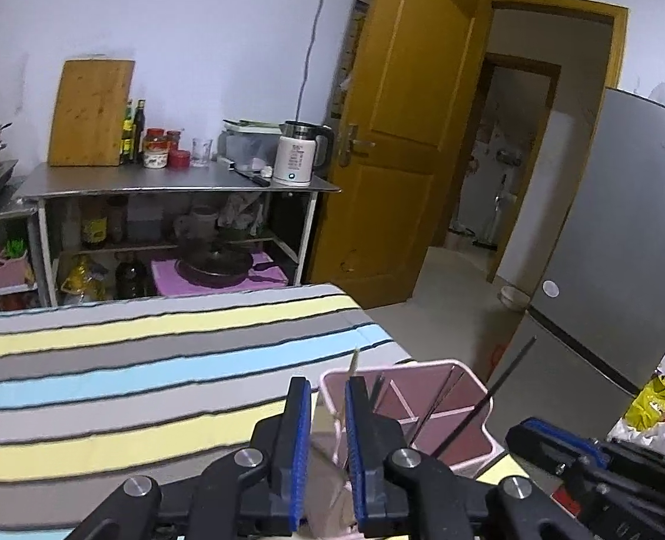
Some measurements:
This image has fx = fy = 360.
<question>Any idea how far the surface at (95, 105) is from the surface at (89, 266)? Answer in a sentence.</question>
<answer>The Euclidean distance from the surface at (95, 105) to the surface at (89, 266) measures 0.69 m.</answer>
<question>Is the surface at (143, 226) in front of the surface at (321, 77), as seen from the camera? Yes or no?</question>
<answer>Yes.</answer>
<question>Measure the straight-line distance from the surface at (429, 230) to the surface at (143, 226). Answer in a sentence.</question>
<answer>In the real scene, the surface at (429, 230) and the surface at (143, 226) are separated by 1.55 m, point to point.</answer>
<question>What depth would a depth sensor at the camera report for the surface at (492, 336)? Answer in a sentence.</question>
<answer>The distance from the camera to the surface at (492, 336) is 2.13 m.</answer>
